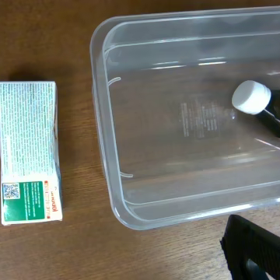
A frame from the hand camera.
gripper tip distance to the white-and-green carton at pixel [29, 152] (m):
0.13
